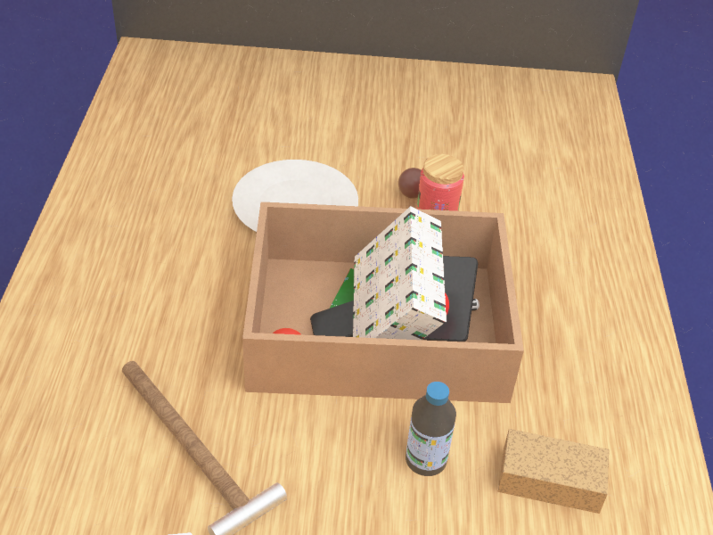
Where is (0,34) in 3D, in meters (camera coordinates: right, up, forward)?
(-1.248, 0.817, 3.389)

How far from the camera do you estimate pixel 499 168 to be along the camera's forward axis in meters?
1.874

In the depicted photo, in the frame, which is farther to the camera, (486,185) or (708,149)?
(708,149)

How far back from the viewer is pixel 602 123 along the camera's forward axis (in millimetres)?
2002

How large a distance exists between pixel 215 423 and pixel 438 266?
1.317 feet

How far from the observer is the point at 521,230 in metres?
1.747

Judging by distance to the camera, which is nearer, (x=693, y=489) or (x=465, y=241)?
(x=693, y=489)

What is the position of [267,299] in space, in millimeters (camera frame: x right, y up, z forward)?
(-146, -52, 1588)

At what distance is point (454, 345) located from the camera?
1378 mm

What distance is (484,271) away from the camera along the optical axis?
1.661m

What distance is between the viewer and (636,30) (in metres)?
3.628

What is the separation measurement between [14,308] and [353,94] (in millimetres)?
842

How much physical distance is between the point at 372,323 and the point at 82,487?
469mm

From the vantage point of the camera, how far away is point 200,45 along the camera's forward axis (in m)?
2.140

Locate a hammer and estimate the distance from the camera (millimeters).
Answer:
(206, 461), 1329 millimeters

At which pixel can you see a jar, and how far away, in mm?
(440, 184), 1643 mm

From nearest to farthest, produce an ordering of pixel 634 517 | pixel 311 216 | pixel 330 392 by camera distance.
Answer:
pixel 634 517, pixel 330 392, pixel 311 216

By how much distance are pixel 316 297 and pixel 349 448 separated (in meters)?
0.303

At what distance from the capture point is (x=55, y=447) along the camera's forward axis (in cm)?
136.3
